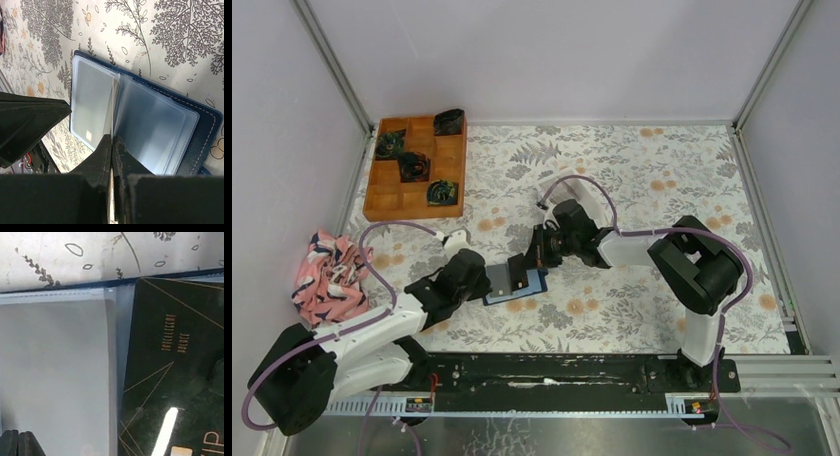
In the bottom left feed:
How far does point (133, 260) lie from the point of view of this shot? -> About 19.3 centimeters
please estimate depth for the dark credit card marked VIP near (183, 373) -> About 17.5 centimeters
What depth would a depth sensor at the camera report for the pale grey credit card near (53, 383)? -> About 16.6 centimeters
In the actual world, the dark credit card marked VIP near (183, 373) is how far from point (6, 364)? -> About 7.1 centimeters
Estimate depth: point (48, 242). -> About 17.1 centimeters
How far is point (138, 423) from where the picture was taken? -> About 18.2 centimeters
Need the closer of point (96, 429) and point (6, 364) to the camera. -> Point (6, 364)
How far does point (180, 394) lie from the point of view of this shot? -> About 17.7 centimeters
